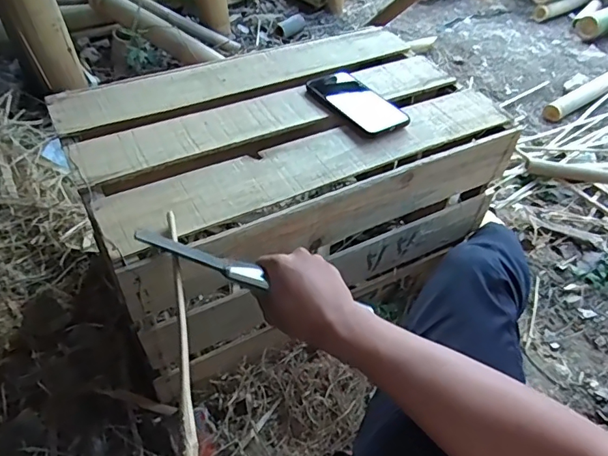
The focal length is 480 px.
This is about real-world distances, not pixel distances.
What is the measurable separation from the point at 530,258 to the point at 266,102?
647 mm

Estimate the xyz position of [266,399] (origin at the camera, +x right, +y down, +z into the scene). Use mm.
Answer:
(-57, 261, 731)

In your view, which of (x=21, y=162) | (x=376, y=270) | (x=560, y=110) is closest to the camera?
(x=376, y=270)

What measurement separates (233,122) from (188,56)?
0.805 metres

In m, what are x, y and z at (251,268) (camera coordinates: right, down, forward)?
(-0.055, 0.043, 0.505)

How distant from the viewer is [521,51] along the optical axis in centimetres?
171.4

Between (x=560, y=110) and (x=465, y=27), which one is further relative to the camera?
(x=465, y=27)

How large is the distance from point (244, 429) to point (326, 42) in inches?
25.64

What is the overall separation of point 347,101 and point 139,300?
1.304ft

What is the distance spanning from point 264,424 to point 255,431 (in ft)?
0.096

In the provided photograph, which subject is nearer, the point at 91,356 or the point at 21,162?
the point at 91,356

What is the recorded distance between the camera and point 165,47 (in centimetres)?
135.5

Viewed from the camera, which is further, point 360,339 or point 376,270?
point 376,270

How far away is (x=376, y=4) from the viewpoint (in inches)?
78.15

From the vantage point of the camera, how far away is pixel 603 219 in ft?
3.514

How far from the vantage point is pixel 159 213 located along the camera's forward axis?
21.23 inches

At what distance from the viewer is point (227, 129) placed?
655 mm

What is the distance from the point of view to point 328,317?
1.528ft

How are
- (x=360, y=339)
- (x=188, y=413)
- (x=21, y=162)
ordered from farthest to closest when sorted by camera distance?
1. (x=21, y=162)
2. (x=360, y=339)
3. (x=188, y=413)

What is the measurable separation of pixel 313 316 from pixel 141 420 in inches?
16.22

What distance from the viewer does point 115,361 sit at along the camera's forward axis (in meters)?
0.790

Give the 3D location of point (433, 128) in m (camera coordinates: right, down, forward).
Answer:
(0.184, -0.142, 0.683)

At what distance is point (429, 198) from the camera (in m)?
0.699
